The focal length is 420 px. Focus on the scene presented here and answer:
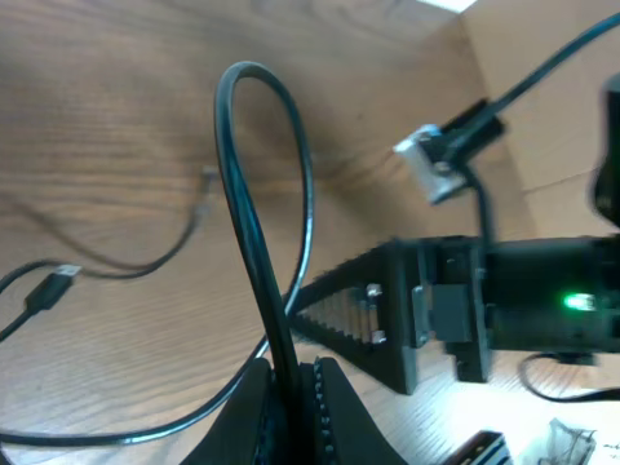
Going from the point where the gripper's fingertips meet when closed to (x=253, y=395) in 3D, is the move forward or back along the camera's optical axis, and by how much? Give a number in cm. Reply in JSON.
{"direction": "back", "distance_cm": 2.2}

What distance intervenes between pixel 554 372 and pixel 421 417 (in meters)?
0.378

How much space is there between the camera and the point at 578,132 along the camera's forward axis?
30.57 inches

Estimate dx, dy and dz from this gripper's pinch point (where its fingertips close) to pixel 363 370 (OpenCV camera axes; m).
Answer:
(0.029, 0.030, 0.100)

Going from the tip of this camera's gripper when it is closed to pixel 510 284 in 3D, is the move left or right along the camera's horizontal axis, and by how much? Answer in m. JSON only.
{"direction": "right", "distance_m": 0.099}

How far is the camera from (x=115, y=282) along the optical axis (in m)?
0.356

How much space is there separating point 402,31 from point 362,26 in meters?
0.109

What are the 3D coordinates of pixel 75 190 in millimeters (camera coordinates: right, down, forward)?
(-203, -36, 354)

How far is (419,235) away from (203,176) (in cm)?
34.1

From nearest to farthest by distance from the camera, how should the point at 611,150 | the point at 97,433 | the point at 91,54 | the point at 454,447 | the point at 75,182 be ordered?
the point at 611,150, the point at 97,433, the point at 75,182, the point at 91,54, the point at 454,447

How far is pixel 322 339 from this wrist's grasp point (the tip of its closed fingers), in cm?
12.0

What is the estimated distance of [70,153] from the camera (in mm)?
359

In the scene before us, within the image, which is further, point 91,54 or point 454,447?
point 454,447

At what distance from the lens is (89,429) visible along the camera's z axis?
318 millimetres

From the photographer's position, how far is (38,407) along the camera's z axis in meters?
0.302

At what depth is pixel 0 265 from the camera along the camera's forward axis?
30.9cm

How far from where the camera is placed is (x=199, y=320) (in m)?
0.394

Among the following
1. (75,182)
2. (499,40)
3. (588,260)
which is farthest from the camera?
(499,40)

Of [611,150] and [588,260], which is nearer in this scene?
[611,150]

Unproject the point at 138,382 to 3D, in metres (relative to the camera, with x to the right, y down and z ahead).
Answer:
(-0.145, 0.127, 0.348)

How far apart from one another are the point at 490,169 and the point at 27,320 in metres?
0.767

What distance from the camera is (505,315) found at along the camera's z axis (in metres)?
0.200

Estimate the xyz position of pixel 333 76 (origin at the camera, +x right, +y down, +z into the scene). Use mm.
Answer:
(34, -222, 600)

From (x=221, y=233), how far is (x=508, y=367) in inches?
20.85

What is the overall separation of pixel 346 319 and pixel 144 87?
34.2cm

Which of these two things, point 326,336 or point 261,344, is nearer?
point 326,336

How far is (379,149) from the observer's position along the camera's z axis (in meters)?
0.622
